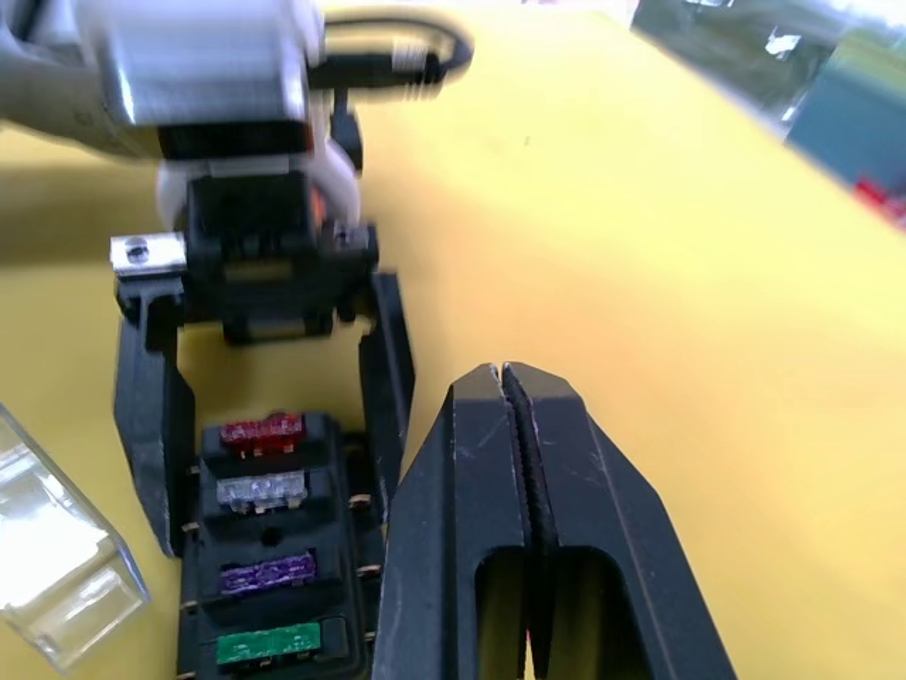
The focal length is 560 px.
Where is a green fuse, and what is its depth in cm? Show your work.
Location: (275, 643)
Edge pixels: (217, 652), (320, 636)
Size in the image = sqrt((320 - 217)^2 + (652 - 636)^2) = 104 px
Actual size ≈ 2.0 cm
Depth = focal length * actual size / size in the image = 560 * 2.0 / 104 = 10.8 cm
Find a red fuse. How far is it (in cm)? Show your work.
Location: (278, 432)
Edge pixels: (221, 439), (304, 431)
Size in the image = sqrt((304 - 221)^2 + (439 - 431)^2) = 83 px
Actual size ≈ 1.8 cm
Depth = focal length * actual size / size in the image = 560 * 1.8 / 83 = 12.1 cm
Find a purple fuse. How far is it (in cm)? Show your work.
Location: (297, 570)
Edge pixels: (221, 585), (314, 566)
Size in the image = sqrt((314 - 221)^2 + (585 - 566)^2) = 95 px
Actual size ≈ 1.9 cm
Depth = focal length * actual size / size in the image = 560 * 1.9 / 95 = 11.2 cm
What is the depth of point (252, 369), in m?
0.179
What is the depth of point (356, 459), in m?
0.143
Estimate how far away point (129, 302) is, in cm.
14.9
